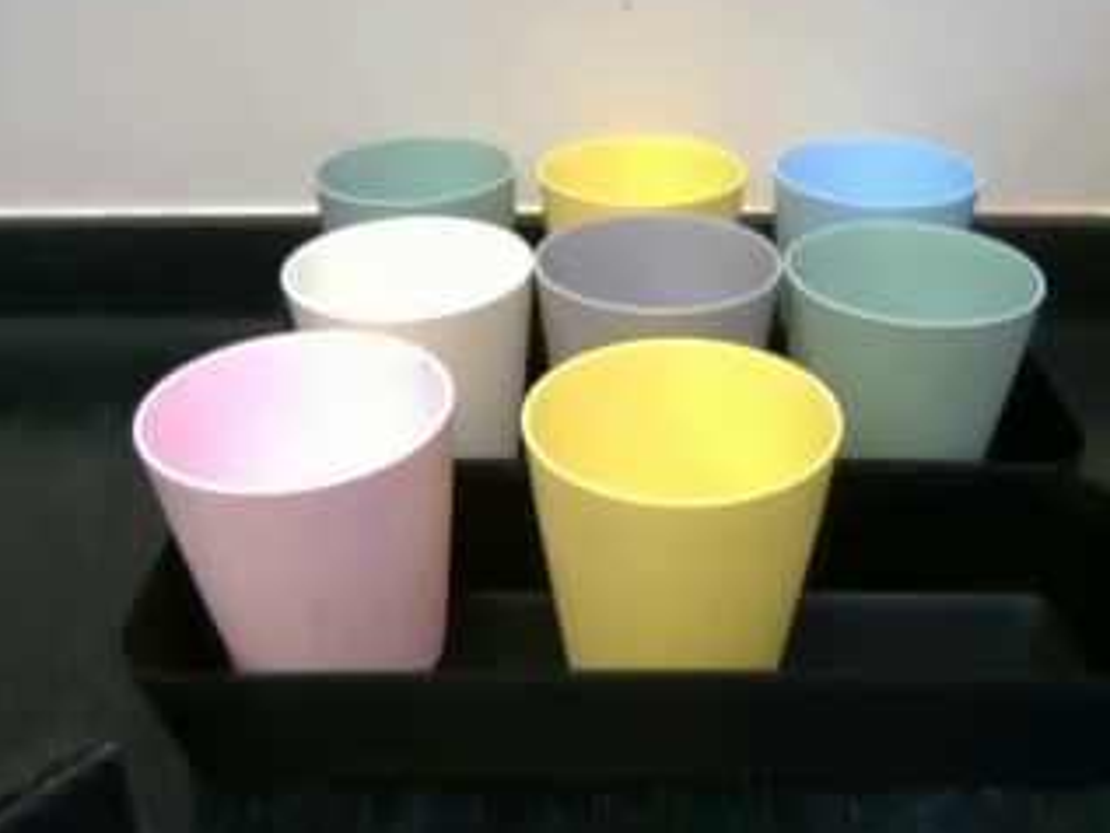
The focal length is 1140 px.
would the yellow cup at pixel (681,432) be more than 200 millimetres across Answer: No.
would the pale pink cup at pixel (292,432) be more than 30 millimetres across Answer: Yes.
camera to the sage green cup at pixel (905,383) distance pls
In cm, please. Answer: Around 33.7 centimetres.
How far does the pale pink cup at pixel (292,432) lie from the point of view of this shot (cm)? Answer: Estimated at 30.1 centimetres.
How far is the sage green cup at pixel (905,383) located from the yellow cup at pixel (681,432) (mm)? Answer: Straight line: 75 millimetres.
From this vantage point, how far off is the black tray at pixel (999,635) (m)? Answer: Depth: 0.339 metres.
